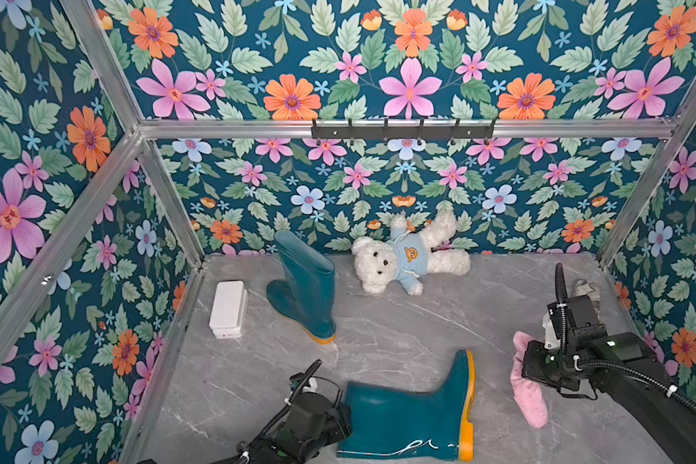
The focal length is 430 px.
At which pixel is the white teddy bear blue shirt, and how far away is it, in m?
(409, 254), 1.123 m
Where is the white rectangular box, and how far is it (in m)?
(228, 310), 1.049 m
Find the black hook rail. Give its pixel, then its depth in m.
(350, 132), 0.936 m
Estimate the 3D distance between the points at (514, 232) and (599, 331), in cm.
60.6
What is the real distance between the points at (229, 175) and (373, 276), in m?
0.435
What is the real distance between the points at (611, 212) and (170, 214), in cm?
116.5
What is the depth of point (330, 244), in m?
1.234
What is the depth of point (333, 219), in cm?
116.9
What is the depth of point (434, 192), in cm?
110.7
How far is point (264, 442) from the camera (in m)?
0.682
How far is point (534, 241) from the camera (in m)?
1.230
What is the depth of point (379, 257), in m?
1.087
